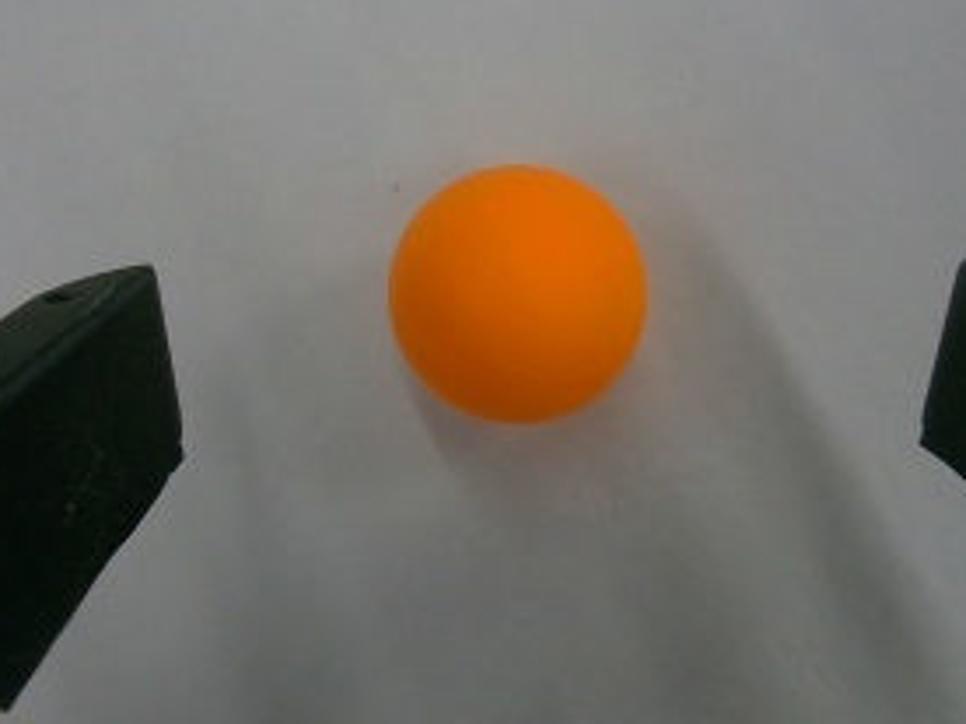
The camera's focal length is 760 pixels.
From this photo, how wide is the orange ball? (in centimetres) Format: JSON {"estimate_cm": 3.8}
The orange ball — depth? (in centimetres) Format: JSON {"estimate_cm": 10.5}
